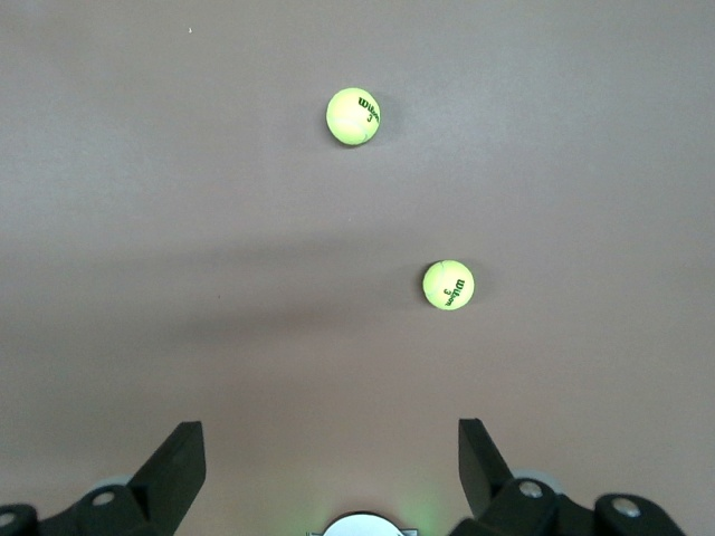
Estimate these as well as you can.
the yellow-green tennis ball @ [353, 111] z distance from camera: 52.1 centimetres
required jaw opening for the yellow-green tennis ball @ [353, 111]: 6.7 centimetres
